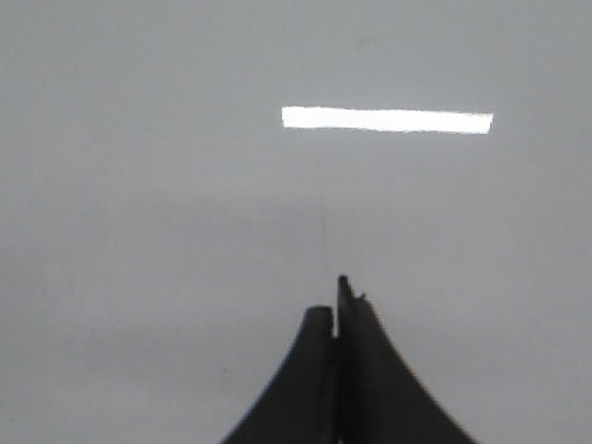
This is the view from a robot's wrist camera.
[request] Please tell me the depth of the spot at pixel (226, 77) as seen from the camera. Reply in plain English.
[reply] About 12.1 inches.
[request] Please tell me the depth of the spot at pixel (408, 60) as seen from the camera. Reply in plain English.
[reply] About 11.9 inches.
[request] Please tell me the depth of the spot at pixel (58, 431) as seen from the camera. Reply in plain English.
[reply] About 13.0 inches.
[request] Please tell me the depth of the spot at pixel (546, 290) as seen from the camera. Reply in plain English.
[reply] About 11.9 inches.
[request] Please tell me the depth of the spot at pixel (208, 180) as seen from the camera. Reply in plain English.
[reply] About 12.2 inches.
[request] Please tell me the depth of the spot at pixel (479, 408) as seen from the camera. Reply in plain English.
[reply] About 12.1 inches.
